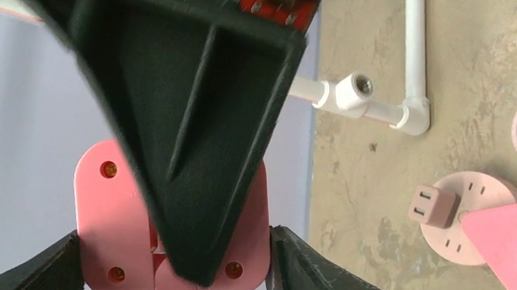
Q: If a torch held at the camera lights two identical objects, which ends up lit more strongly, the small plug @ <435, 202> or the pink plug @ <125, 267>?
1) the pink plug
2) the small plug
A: 1
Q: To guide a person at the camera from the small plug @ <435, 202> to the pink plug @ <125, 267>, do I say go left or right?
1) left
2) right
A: 1
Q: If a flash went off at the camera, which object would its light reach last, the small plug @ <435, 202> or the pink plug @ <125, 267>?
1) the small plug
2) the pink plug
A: 1
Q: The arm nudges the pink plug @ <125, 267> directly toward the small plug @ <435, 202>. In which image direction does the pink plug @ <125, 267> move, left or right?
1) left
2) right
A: 2
